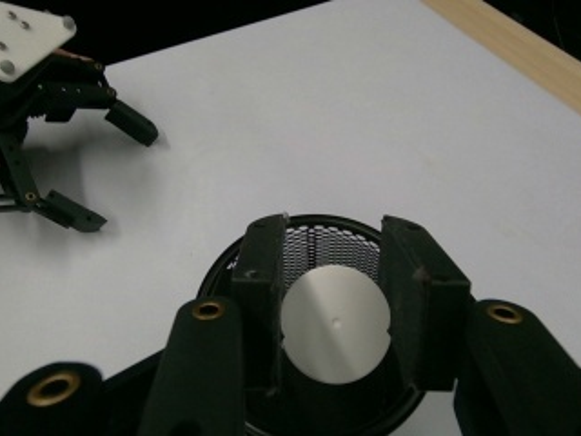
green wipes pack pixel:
not in the image
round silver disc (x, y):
(336, 322)
